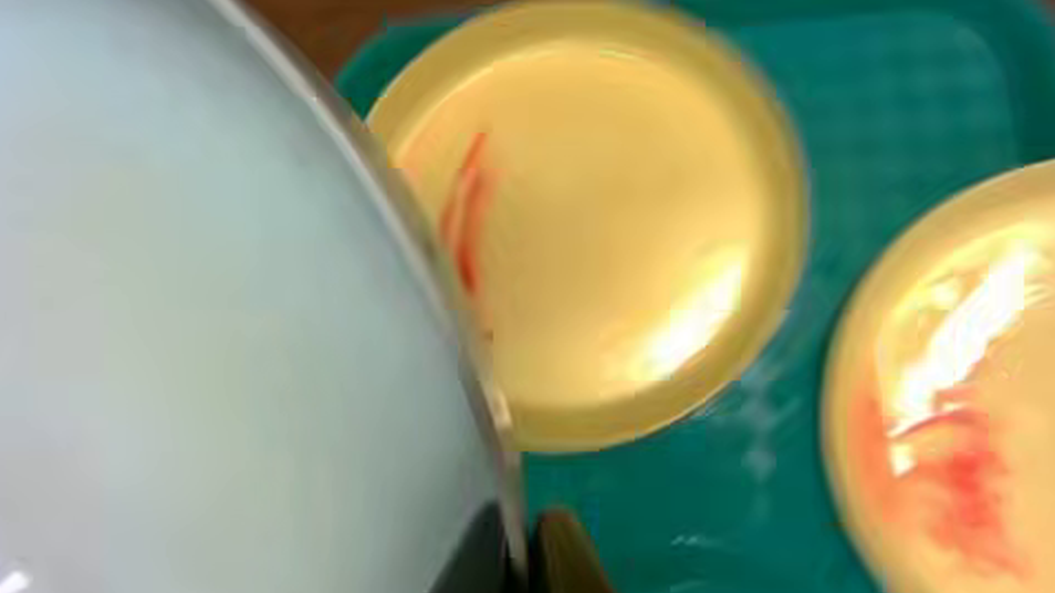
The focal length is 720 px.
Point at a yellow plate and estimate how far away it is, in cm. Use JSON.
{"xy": [580, 127], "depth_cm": 30.7}
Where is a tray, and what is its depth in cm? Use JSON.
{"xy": [910, 51], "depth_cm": 29.4}
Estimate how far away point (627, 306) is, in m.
0.288
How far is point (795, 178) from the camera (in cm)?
28.8
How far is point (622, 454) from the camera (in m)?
0.278
